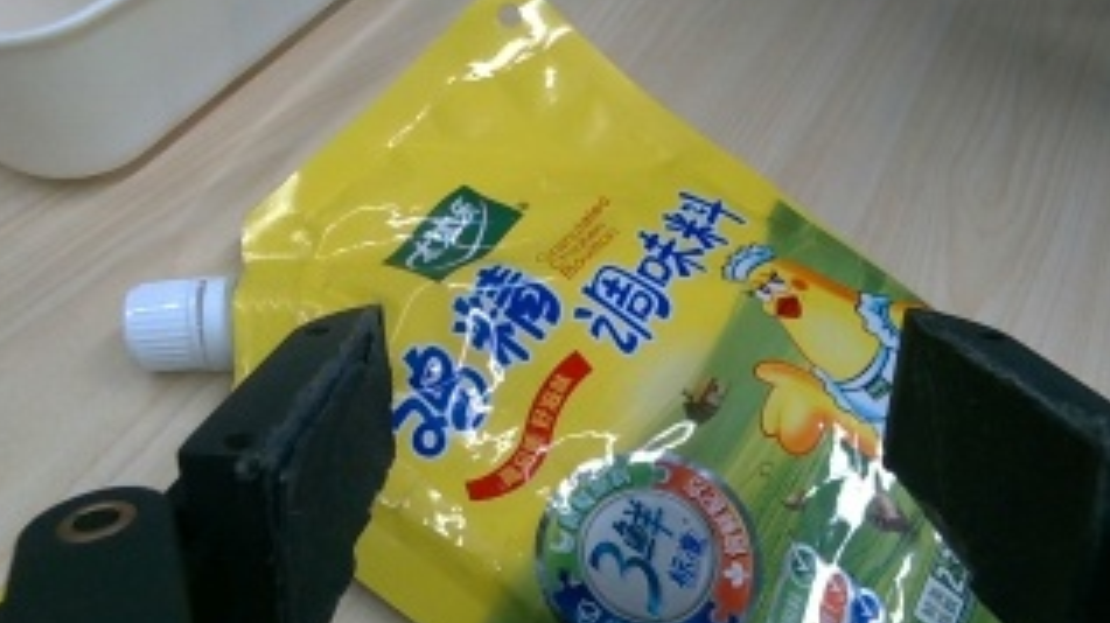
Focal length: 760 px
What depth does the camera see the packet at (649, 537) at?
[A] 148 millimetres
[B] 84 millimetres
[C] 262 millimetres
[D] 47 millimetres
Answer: [A] 148 millimetres
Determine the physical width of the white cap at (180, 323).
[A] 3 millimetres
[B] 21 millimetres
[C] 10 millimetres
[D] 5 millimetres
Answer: [B] 21 millimetres
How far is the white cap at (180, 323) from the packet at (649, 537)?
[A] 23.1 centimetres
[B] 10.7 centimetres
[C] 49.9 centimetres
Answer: [B] 10.7 centimetres
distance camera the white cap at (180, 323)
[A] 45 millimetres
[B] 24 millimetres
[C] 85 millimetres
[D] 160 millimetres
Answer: [D] 160 millimetres
